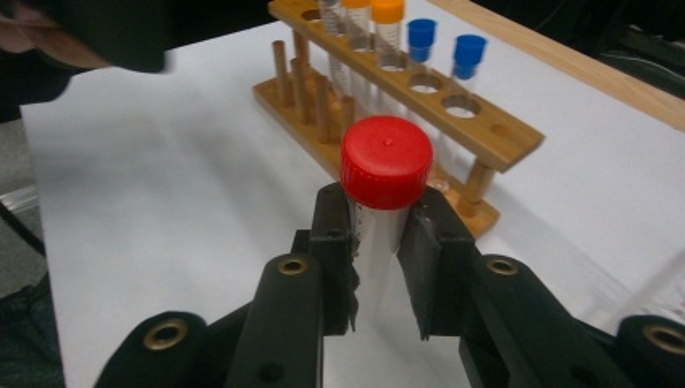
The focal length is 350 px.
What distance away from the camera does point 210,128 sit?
0.323 m

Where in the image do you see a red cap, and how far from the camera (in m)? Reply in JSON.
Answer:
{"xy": [386, 162], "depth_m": 0.065}

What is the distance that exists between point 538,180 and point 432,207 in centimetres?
24.5

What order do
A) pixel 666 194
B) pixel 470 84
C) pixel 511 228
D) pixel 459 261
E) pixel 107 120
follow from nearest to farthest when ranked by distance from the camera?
pixel 459 261, pixel 470 84, pixel 511 228, pixel 666 194, pixel 107 120

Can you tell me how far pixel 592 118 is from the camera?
1.102 ft

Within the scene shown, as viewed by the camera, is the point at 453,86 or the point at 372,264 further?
the point at 453,86

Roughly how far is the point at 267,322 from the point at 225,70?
0.385 m

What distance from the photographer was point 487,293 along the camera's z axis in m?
0.061

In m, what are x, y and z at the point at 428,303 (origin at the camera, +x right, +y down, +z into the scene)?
(0.019, 0.024, 0.076)

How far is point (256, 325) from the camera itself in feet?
0.177

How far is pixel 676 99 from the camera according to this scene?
38.8 centimetres

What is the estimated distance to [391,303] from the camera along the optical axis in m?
0.217

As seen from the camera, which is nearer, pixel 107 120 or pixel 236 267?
pixel 236 267

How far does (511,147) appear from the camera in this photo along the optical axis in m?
0.184

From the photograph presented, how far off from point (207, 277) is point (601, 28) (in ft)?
5.467

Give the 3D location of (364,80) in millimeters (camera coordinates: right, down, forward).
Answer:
(16, -81, 252)

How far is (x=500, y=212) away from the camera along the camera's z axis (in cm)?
26.3

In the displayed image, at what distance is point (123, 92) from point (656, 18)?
223.6 cm
